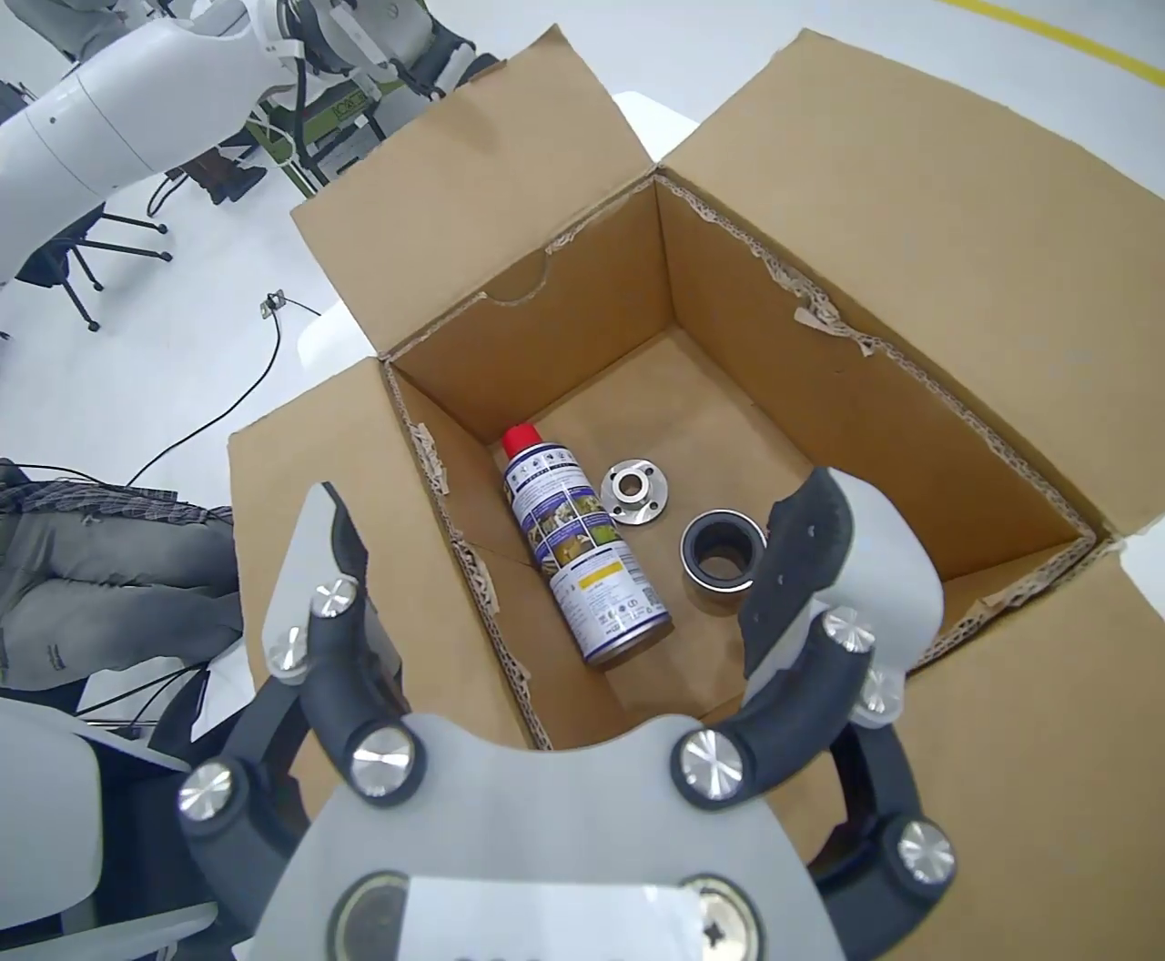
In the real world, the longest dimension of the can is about 19.9 cm.
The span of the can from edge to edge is 6.4 cm.
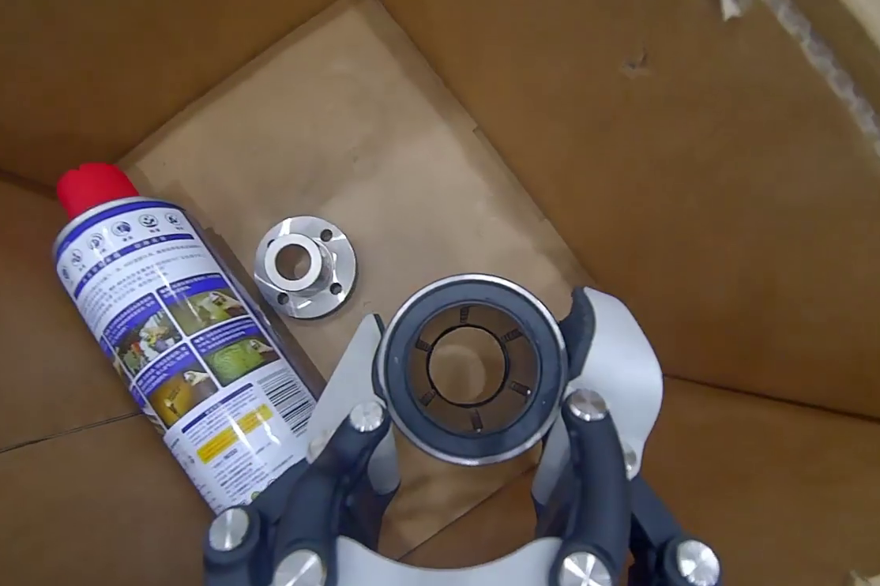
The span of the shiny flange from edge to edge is 5.6 cm.
